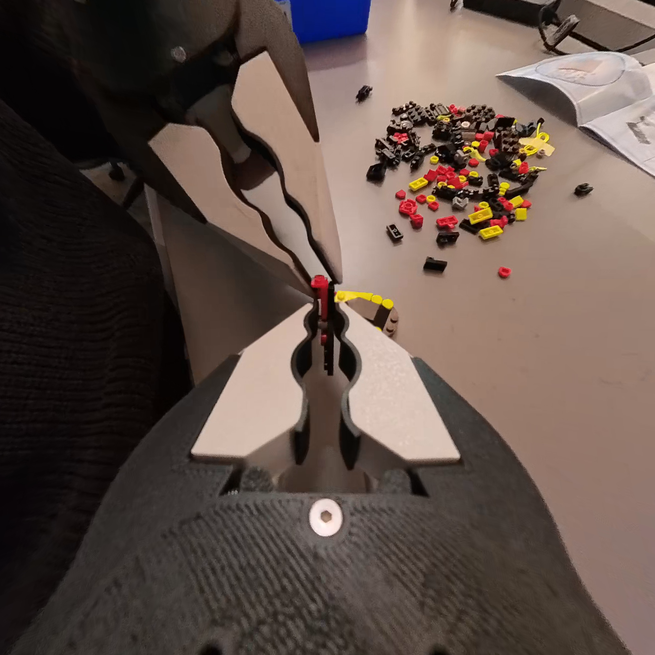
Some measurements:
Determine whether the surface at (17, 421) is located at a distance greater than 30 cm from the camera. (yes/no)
No

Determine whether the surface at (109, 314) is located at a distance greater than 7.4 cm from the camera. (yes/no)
Yes

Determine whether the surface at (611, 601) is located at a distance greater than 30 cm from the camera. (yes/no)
No

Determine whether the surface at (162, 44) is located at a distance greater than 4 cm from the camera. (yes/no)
Yes

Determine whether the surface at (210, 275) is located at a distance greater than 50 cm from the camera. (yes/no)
No

